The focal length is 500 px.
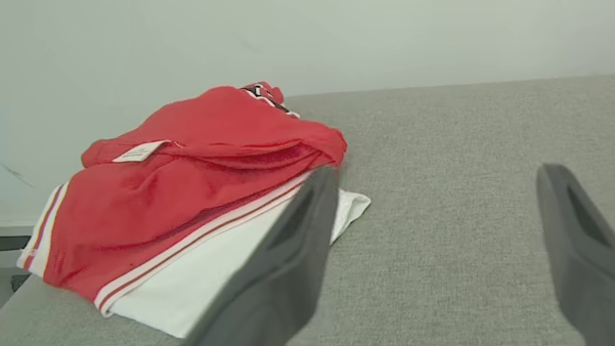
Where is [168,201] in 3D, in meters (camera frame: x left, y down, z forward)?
(0.093, 0.019, 0.377)

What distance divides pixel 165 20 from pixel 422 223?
52.8 cm

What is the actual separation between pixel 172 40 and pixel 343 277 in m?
0.529

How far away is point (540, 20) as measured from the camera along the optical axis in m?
0.563

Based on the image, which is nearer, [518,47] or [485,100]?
[485,100]

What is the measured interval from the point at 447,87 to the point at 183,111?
0.242m

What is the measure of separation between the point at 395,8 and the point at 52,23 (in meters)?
0.469

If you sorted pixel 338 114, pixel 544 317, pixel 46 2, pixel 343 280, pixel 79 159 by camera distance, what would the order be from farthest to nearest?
1. pixel 79 159
2. pixel 46 2
3. pixel 338 114
4. pixel 343 280
5. pixel 544 317

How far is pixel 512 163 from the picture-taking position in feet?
1.094

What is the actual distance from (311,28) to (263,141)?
0.329m

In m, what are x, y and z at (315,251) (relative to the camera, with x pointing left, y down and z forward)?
(-0.002, 0.014, 0.090)

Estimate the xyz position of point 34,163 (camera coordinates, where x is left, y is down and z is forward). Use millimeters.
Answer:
(427, -16, 917)

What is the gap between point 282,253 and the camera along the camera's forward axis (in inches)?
3.29

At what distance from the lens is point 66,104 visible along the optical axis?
830 mm

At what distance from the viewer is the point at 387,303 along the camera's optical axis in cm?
27.1

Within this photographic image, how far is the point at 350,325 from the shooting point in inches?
10.58

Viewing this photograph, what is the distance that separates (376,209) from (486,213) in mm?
75

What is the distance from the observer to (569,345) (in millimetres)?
218

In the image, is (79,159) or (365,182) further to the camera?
(79,159)

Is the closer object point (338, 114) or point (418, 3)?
point (338, 114)

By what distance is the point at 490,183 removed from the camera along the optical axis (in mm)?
323

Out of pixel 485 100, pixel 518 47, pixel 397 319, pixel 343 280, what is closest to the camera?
pixel 397 319

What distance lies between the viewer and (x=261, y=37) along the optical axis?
0.684 metres
